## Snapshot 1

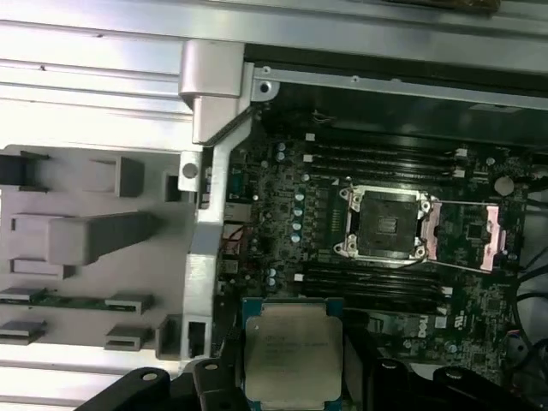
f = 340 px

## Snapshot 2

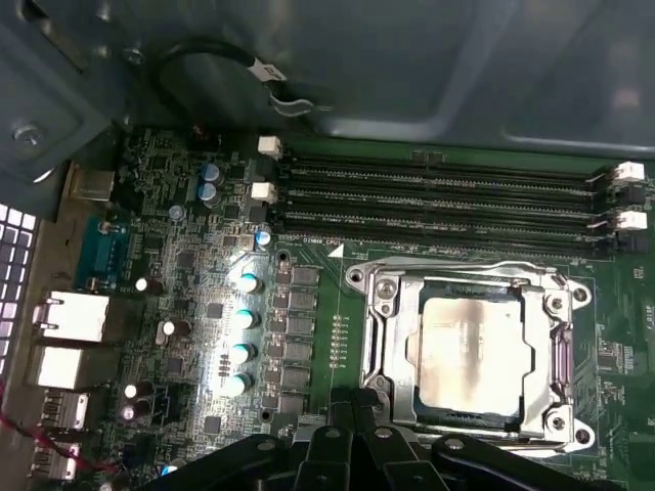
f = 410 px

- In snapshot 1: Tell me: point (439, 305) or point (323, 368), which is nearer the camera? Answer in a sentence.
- Pretty sure it's point (323, 368).
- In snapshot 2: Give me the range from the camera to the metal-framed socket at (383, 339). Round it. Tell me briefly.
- Around 17 cm.
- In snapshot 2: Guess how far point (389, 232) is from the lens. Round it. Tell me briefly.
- Around 18 cm.
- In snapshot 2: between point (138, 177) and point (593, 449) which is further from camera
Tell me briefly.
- Point (138, 177).
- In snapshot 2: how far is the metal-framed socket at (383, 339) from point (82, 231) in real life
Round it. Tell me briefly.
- About 13 cm.
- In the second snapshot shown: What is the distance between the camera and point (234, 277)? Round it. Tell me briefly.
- Close to 18 cm.
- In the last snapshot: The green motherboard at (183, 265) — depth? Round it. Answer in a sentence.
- The green motherboard at (183, 265) sits about 18 cm away.
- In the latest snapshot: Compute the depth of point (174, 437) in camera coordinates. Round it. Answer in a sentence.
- The camera is 17 cm from point (174, 437).
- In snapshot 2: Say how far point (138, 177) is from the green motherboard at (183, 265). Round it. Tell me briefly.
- roughly 5 cm
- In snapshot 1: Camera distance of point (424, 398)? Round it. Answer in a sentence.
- I'd estimate 10 cm.
